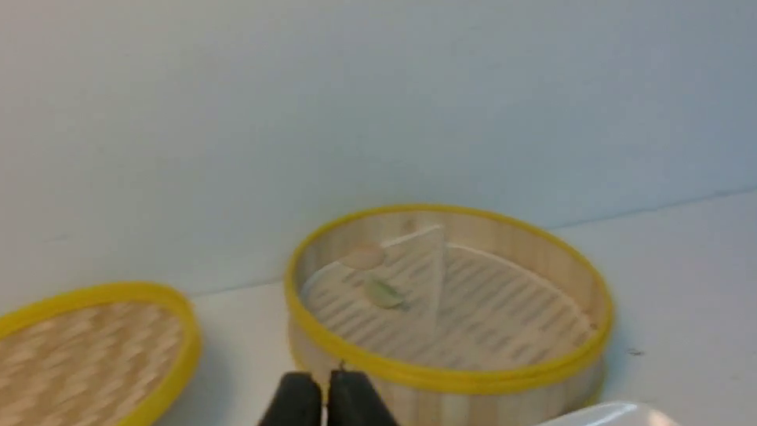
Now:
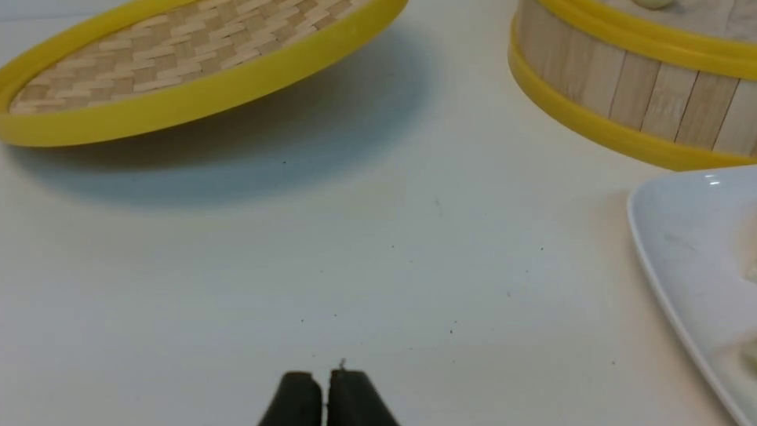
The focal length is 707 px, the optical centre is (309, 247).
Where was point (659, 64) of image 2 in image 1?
[389, 383]
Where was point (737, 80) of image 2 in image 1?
[441, 393]
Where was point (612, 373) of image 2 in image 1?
out of view
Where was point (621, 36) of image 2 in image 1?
[360, 363]
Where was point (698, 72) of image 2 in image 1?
[415, 389]
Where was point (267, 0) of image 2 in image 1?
[91, 326]
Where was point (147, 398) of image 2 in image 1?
out of view
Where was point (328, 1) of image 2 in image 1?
[143, 334]
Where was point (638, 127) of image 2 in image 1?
hidden
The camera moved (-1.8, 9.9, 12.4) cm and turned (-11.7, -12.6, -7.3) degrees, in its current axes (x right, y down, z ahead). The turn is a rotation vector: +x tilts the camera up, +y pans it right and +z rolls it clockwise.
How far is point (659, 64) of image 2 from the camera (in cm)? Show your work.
Match in image 1: (389, 383)
Lens distortion: small
Without the rotation = (389, 383) rotated by (11.7, 12.6, 7.3) degrees = (540, 259)
Parallax in y = 259 - 64 = 195 px
Pixels from centre = 259 - 247 = 12 px
Depth = (focal length × move down - pixels from centre × move ahead) / parallax = (707 × 9.9 - 12 × 12.4) / 195 = (6999.3 - 148.8) / 195 = 6850.5 / 195 = 35.1 cm
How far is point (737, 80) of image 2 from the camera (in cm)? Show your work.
Match in image 1: (441, 393)
Lens distortion: small
Without the rotation = (441, 393) rotated by (11.7, 12.6, 7.3) degrees = (595, 277)
Parallax in y = 277 - 80 = 197 px
Pixels from centre = 277 - 247 = 30 px
Depth = (focal length × move down - pixels from centre × move ahead) / parallax = (707 × 9.9 - 30 × 12.4) / 197 = (6999.3 - 372) / 197 = 6627.3 / 197 = 33.6 cm
